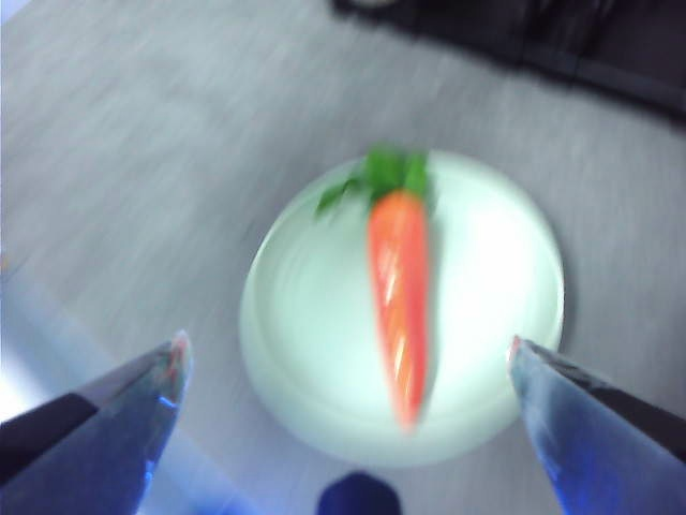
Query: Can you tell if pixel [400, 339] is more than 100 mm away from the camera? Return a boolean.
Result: True
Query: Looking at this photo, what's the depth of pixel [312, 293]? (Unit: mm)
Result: 338 mm.
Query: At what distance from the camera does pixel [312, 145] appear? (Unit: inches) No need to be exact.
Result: 16 in.
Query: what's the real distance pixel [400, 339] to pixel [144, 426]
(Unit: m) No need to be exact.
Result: 0.21 m.
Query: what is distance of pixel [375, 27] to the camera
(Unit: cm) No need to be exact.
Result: 44 cm.
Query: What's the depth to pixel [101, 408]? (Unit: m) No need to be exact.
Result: 0.07 m.
